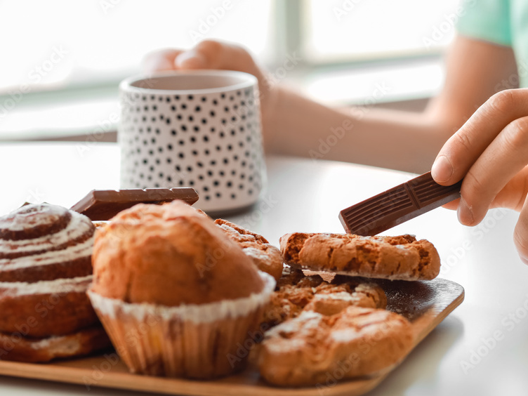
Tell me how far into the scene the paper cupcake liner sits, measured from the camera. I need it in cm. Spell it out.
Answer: forty-one centimetres
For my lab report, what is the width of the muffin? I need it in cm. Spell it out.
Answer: eight centimetres
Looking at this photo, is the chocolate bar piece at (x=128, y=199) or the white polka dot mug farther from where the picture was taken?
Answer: the white polka dot mug
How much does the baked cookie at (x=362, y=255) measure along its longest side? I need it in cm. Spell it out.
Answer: seven centimetres
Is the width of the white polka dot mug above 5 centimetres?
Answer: yep
